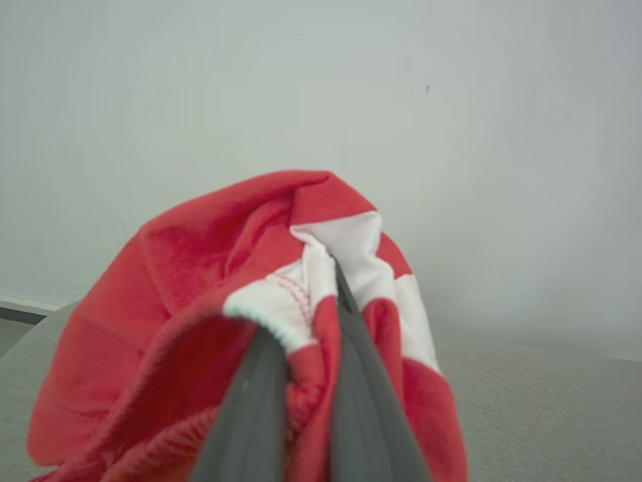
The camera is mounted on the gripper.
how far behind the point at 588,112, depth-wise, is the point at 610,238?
Around 9.1 cm deeper.
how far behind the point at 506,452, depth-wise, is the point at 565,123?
Around 13.2 cm deeper.
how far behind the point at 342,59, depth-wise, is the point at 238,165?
Around 6.8 cm deeper.
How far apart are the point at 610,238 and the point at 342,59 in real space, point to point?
I'd say 46.0 cm.
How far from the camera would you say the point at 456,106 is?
Roughly 39.2 cm from the viewpoint.
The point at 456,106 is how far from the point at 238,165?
The distance is about 28.3 cm.
